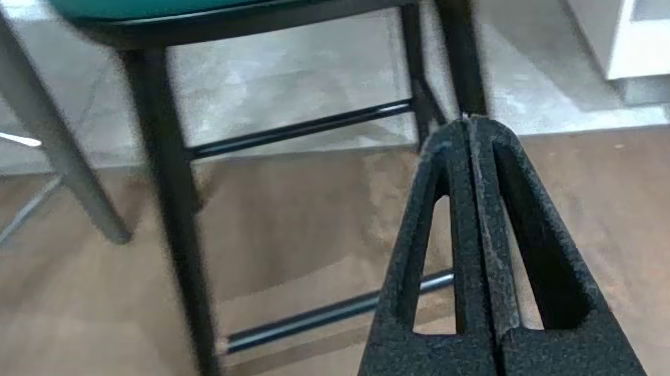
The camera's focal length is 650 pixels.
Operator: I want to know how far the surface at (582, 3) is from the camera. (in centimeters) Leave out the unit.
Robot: 112.7
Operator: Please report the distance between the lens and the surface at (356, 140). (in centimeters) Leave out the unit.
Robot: 115.2
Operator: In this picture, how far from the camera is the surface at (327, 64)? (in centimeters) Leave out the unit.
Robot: 131.7
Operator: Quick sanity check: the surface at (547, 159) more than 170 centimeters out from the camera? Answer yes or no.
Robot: no
